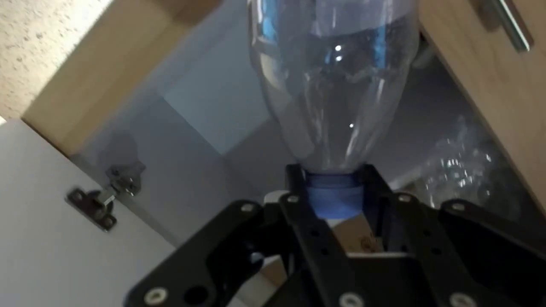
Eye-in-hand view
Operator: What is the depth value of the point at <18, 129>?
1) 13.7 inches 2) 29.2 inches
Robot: 1
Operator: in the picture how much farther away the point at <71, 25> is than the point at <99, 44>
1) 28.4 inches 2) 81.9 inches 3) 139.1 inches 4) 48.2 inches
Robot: 1
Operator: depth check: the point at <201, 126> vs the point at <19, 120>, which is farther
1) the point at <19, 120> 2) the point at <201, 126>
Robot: 2
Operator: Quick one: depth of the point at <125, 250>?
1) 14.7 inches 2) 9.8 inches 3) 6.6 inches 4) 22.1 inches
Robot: 1
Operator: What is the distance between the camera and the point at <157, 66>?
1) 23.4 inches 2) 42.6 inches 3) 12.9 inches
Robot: 3
